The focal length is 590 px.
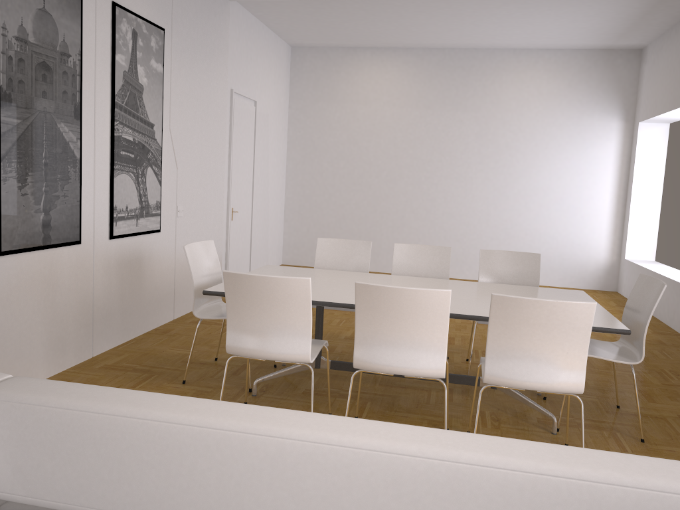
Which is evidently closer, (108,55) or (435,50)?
(108,55)

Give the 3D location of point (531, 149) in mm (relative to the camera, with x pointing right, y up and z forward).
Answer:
(2863, 1399, 8800)

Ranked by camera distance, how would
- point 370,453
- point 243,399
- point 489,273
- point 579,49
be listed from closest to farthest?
point 370,453
point 243,399
point 489,273
point 579,49

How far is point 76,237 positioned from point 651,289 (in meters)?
3.81

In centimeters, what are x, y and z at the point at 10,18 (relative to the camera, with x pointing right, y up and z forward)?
(-190, 129, 340)

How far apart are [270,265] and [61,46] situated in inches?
82.9

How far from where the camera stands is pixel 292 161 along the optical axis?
954 centimetres

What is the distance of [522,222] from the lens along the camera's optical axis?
892 cm

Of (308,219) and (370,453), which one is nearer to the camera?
(370,453)

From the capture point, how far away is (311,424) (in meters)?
1.36

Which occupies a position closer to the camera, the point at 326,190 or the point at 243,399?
the point at 243,399

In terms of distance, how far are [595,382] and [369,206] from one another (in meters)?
5.37

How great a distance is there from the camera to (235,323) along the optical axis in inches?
124

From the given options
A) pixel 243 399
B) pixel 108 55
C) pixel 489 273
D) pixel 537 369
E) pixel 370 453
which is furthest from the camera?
pixel 489 273

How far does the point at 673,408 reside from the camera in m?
4.02

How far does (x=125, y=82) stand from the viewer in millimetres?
4583

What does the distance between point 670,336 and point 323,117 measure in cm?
576

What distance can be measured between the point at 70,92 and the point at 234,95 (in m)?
3.39

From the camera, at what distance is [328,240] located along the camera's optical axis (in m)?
5.05

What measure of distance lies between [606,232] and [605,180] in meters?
0.77

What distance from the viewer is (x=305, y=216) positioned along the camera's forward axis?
9.58m

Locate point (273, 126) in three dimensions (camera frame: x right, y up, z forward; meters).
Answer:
(-0.99, 1.74, 8.81)

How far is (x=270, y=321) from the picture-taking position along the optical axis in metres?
3.09
